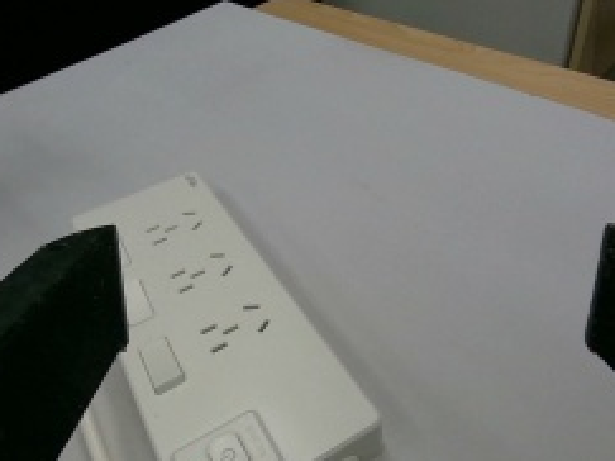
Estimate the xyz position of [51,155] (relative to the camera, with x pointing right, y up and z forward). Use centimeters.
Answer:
(-20.7, 6.1, 44.1)

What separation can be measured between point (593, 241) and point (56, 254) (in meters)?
0.31

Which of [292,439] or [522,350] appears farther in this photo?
[522,350]

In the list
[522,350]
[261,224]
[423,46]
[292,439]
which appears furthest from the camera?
[423,46]

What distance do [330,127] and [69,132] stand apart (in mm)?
224

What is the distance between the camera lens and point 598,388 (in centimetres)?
24.7

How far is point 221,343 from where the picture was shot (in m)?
0.26

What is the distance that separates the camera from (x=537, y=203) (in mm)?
343

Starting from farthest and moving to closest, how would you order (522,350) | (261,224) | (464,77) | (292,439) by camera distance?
(464,77) → (261,224) → (522,350) → (292,439)

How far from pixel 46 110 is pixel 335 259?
13.29 inches

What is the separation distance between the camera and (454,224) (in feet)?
1.10

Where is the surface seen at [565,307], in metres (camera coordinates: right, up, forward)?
(0.132, -0.039, 0.282)

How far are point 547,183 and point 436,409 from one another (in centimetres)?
18.2

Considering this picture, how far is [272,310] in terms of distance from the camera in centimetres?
27.0

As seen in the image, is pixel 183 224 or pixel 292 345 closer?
pixel 292 345

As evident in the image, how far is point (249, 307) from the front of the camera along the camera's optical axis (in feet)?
0.89

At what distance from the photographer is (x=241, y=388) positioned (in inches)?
9.40

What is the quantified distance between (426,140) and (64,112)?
0.32m

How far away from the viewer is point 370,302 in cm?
29.8

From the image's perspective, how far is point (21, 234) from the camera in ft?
1.21

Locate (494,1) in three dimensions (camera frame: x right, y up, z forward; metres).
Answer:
(0.478, 0.586, 1.383)

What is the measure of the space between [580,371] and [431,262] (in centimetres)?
9.4
